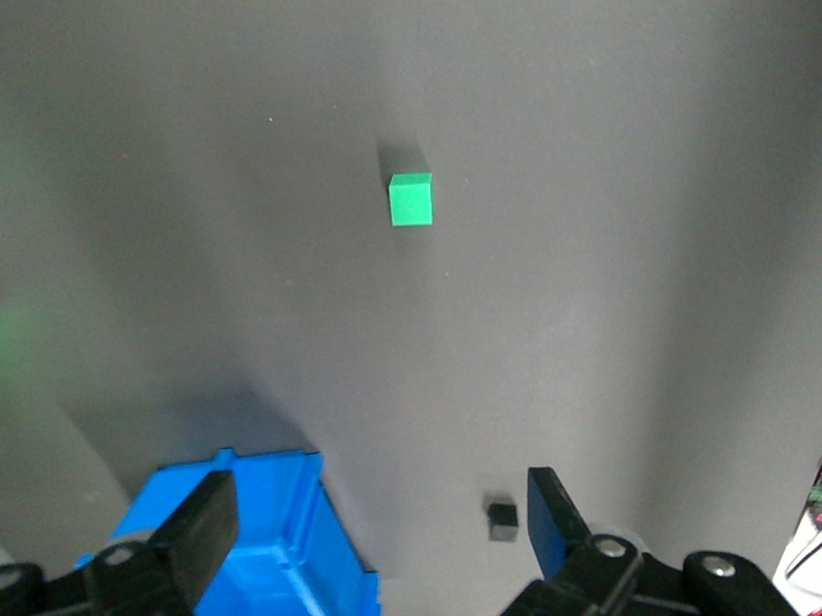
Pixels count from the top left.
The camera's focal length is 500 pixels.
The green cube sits 422 millimeters from the camera.
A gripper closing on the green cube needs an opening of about 36 millimeters.
